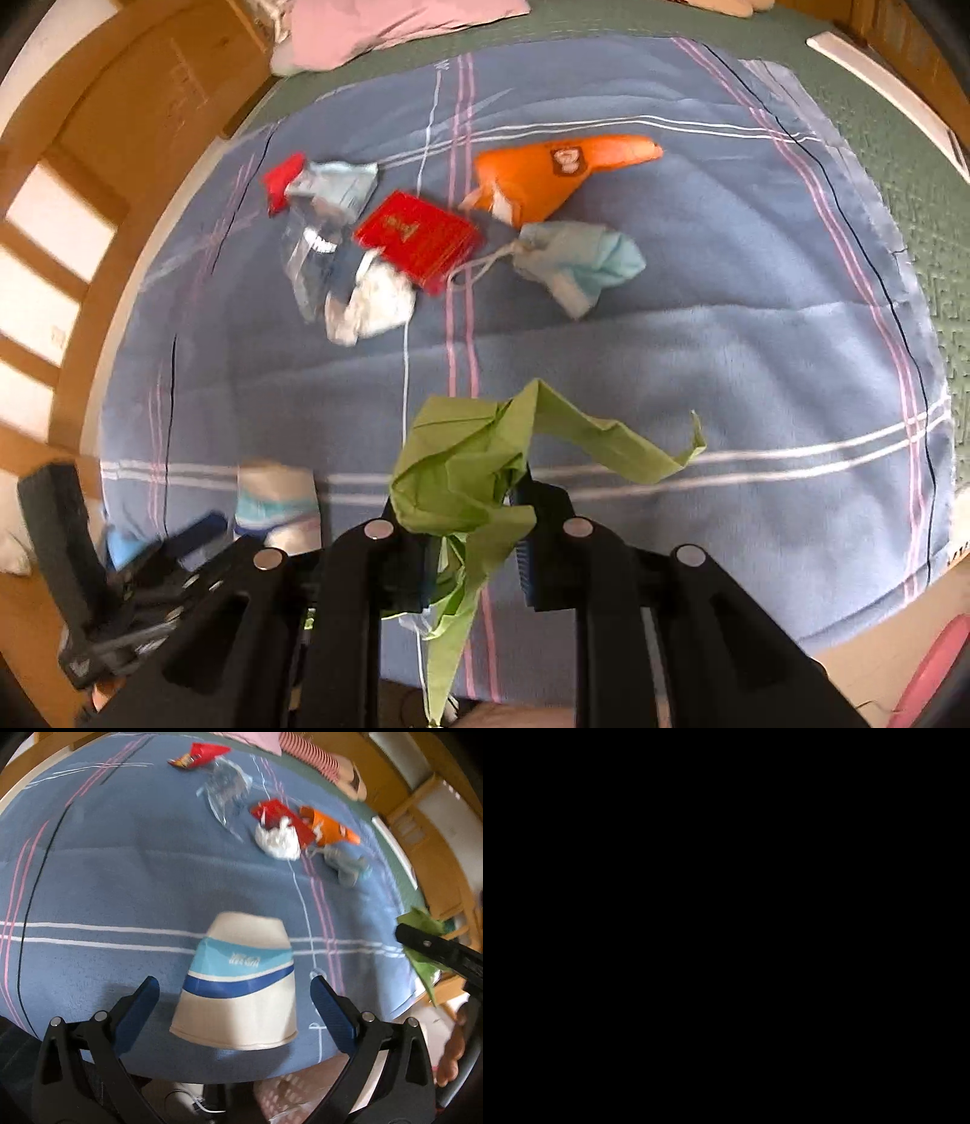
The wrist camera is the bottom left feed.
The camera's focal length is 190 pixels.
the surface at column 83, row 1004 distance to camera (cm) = 9
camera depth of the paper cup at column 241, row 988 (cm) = 10
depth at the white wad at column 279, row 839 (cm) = 20
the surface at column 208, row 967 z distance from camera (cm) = 10
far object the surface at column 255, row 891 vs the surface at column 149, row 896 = surface at column 255, row 891
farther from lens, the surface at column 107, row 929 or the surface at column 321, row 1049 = surface at column 321, row 1049
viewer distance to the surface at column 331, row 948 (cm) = 20
